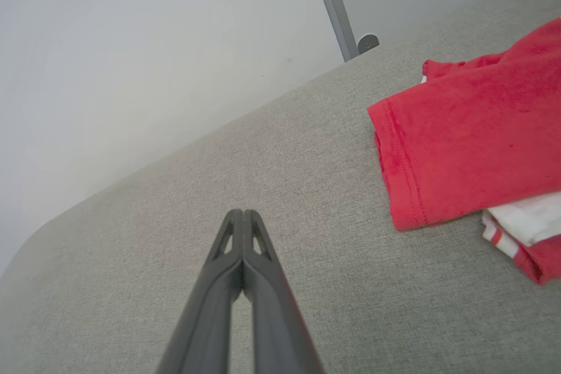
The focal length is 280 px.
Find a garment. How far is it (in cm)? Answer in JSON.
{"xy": [537, 218], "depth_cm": 14.7}
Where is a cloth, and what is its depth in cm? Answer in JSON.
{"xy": [489, 137], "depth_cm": 17.9}
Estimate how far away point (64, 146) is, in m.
0.605
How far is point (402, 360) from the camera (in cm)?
15.1
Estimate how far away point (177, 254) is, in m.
0.294
